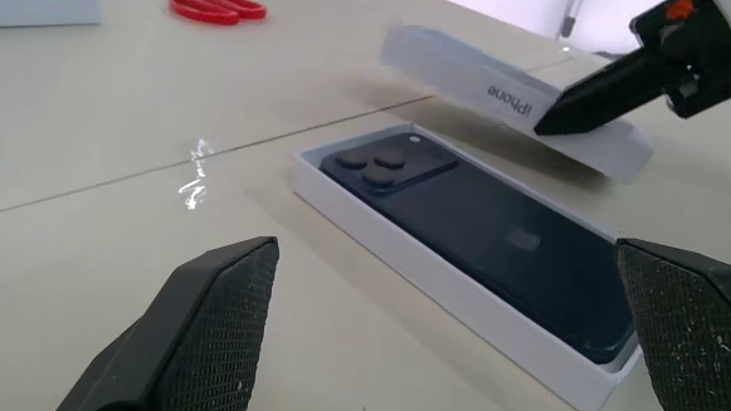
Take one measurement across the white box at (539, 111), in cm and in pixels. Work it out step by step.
Actual size ≈ 17.9 cm
Opposite edges: (386, 38), (645, 162)
Size in the image = √((645 − 386)² + (162 − 38)²) = 287 px
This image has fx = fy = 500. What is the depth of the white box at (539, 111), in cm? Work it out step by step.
Distance from the camera = focal length × actual size / size in the image = 500 × 17.9 / 287 = 31.2 cm
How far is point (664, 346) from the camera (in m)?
0.084
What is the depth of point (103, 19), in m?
0.412
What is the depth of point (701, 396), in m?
0.074
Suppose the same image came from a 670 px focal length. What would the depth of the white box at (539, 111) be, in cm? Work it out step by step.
Distance from the camera = focal length × actual size / size in the image = 670 × 17.9 / 287 = 41.8 cm
